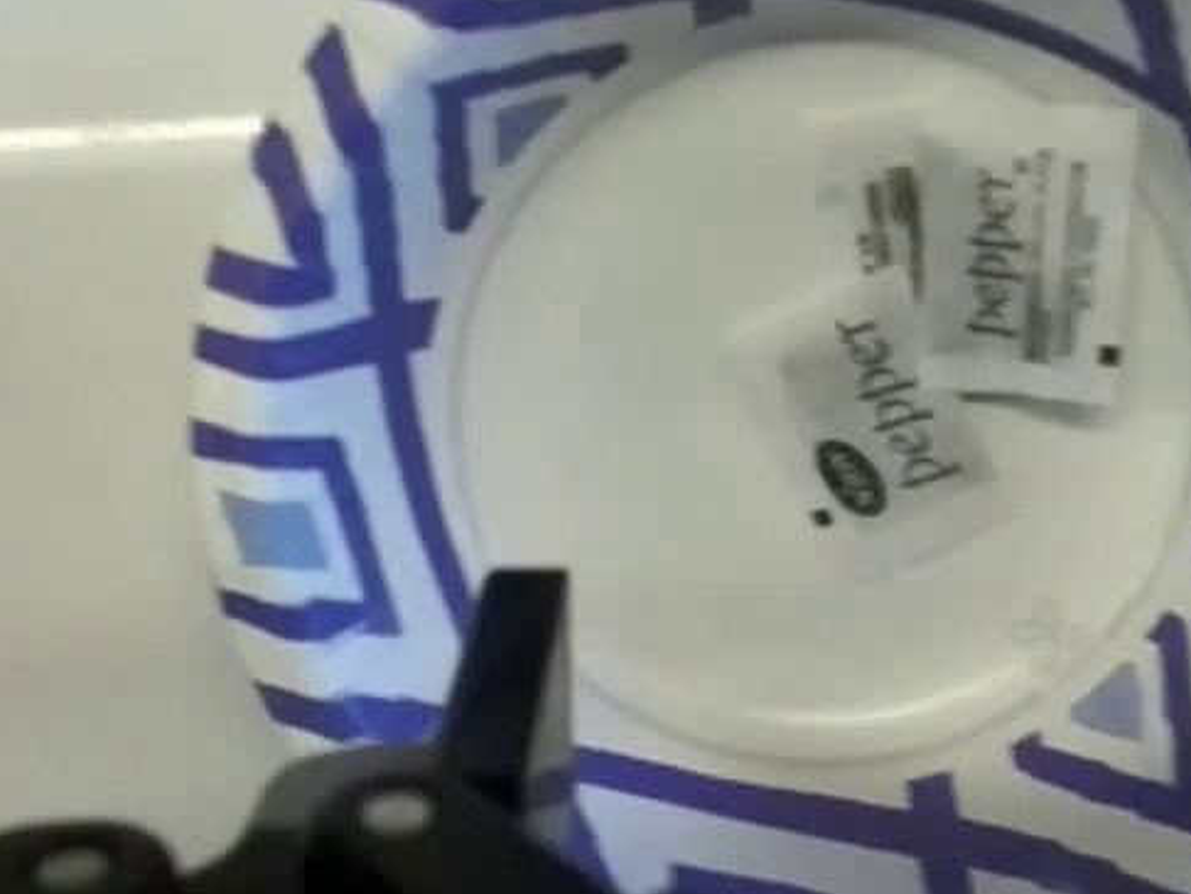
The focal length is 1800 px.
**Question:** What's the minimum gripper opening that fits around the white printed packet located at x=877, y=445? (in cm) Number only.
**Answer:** 2.3

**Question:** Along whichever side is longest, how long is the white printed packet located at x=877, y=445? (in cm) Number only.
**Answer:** 3.9

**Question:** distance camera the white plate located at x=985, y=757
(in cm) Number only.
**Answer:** 24.4

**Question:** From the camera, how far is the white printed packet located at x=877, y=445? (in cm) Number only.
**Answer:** 23.7

